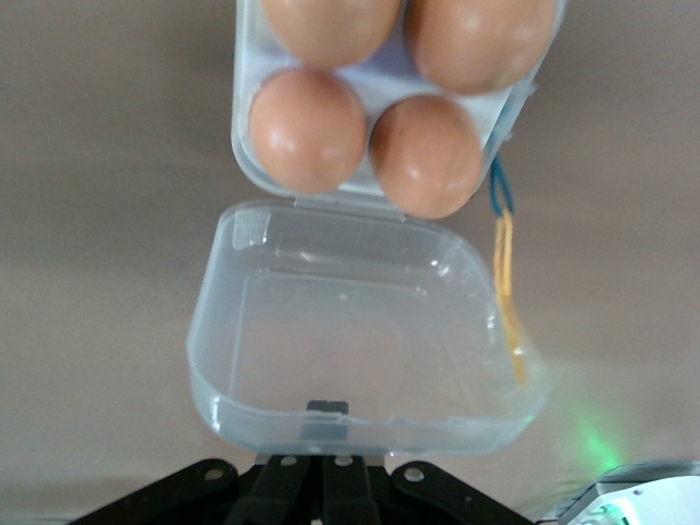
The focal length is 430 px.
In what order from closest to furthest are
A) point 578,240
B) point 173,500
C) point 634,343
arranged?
1. point 173,500
2. point 578,240
3. point 634,343

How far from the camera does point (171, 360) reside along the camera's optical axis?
0.992 ft

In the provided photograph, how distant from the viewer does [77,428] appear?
35.6 cm

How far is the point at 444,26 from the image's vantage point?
0.398ft

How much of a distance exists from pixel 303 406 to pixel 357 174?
110 mm

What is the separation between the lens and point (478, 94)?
0.138 m

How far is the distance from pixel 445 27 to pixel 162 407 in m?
0.344

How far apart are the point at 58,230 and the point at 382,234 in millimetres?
166

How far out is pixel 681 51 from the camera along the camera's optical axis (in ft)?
0.603

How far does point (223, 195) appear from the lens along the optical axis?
0.212 metres

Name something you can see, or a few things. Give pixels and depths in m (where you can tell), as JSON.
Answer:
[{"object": "box", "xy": [394, 98], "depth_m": 0.151}, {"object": "clear lid", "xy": [361, 339]}]

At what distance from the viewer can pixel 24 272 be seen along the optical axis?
0.767ft

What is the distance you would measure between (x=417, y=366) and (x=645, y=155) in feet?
0.533

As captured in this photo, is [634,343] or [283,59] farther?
[634,343]

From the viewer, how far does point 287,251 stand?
20.3cm

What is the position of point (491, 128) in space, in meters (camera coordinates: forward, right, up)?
(0.159, 0.052, 0.052)

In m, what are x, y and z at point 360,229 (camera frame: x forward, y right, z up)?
(0.200, 0.003, 0.018)

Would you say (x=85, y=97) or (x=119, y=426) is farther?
(x=119, y=426)
